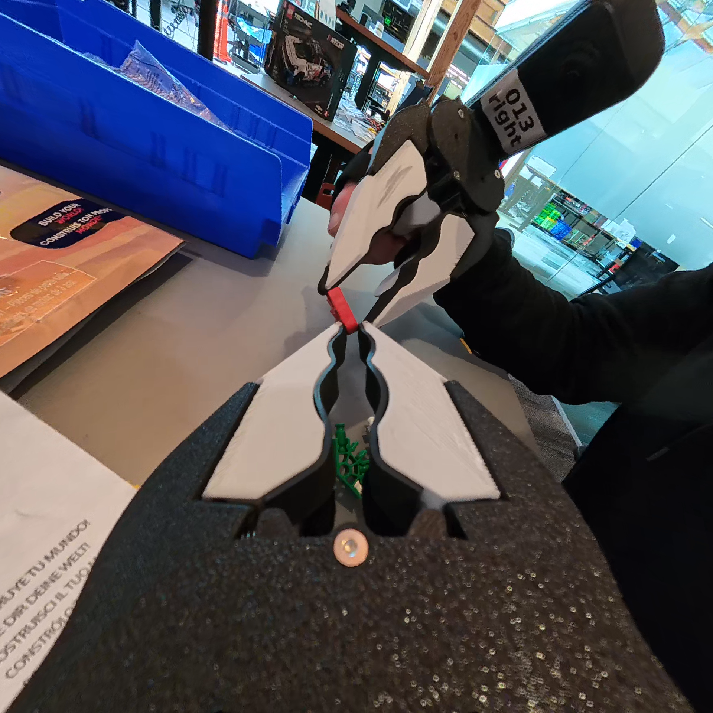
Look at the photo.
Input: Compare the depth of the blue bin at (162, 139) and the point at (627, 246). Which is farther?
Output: point at (627, 246)
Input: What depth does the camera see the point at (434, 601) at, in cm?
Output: 4.5
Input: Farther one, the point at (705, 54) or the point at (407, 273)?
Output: point at (705, 54)
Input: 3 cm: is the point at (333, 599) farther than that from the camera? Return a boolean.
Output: true
